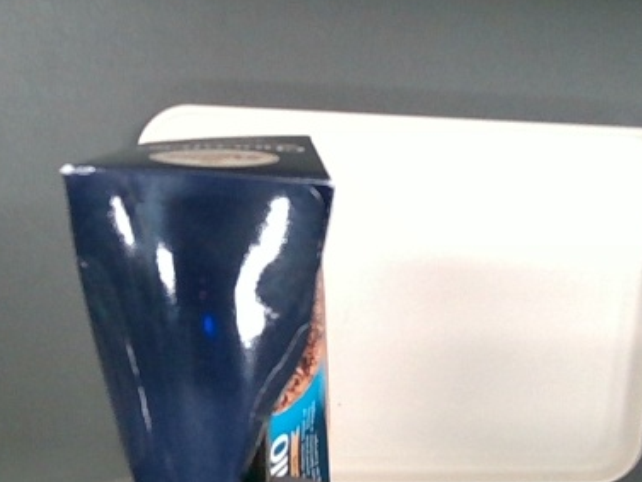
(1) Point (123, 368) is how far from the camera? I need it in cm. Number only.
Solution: 10.0
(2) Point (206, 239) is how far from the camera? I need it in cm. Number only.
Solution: 9.5
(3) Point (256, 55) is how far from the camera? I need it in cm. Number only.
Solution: 38.7
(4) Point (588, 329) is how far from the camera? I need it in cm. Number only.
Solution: 46.4
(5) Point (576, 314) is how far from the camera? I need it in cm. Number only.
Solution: 46.0
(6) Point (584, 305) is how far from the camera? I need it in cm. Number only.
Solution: 46.0
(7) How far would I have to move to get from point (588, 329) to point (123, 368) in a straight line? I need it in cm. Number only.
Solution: 42.1
